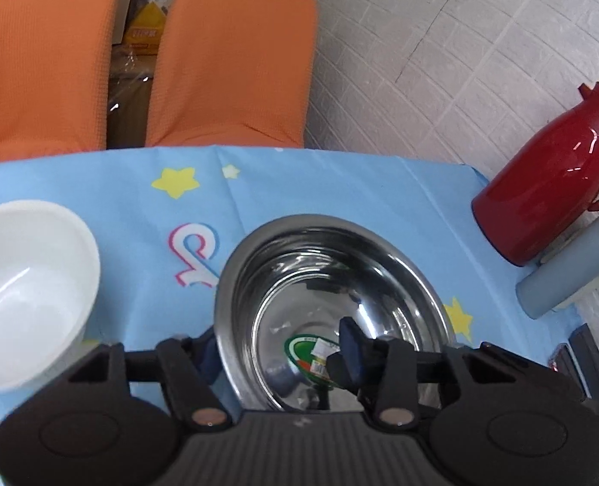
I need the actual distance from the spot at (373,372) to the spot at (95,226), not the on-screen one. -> Approx. 19.9 cm.
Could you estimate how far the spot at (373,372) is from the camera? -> Approx. 10.0 cm.
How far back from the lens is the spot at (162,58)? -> Approx. 52.3 cm.
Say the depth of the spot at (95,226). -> Approx. 19.2 cm.
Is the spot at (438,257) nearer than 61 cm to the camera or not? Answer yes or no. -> Yes.
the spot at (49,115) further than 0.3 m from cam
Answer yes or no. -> Yes.
